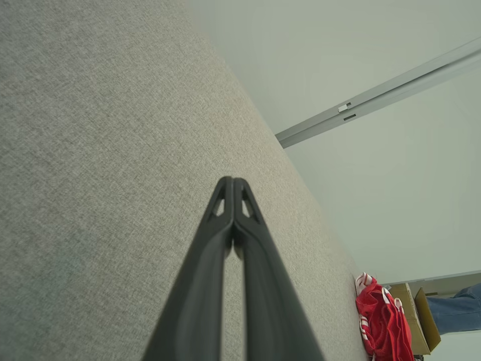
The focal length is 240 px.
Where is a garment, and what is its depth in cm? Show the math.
Location: (383, 320)
Edges: (360, 321), (404, 314)
Span in the image = sqrt((404 - 360)^2 + (321 - 314)^2) = 45 px
Actual span ≈ 8.0 cm
Depth = focal length * actual span / span in the image = 240 * 8.0 / 45 = 42.7 cm
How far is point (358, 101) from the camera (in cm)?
60.4
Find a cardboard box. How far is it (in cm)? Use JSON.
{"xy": [415, 311], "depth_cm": 103.4}
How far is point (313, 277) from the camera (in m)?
0.33
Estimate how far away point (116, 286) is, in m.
0.13
